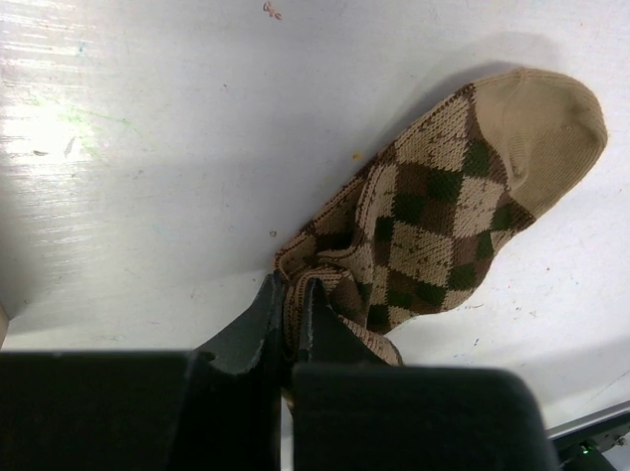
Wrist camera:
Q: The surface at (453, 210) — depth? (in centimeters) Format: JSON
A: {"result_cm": 14.5}
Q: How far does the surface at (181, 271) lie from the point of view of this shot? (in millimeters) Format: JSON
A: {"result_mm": 148}
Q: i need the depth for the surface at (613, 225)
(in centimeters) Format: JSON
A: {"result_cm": 22.8}
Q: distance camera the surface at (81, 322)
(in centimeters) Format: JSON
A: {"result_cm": 14.5}
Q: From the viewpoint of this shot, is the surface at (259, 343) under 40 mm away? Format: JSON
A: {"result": false}
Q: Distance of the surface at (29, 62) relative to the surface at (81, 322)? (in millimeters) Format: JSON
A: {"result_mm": 92}
